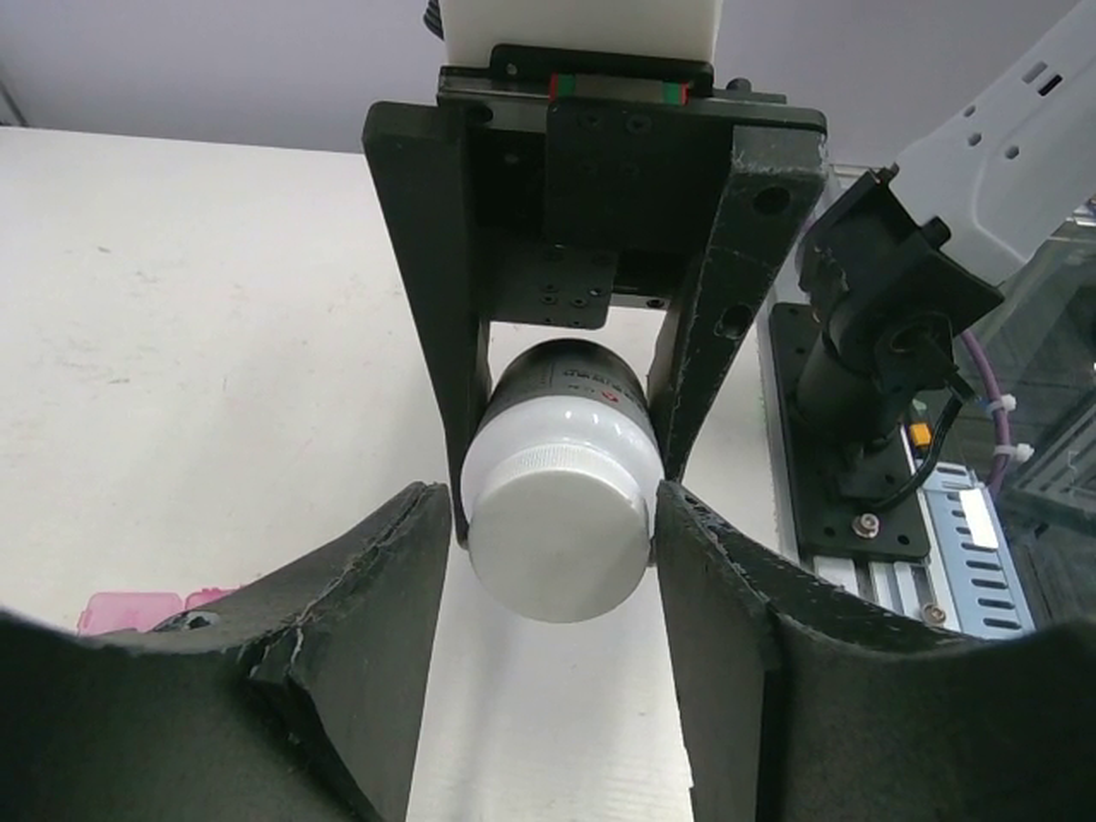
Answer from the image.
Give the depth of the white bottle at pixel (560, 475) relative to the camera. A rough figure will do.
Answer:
around 14 centimetres
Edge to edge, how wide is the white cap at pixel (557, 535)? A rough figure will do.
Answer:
around 4 centimetres
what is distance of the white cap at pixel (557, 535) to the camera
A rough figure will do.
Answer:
around 14 centimetres
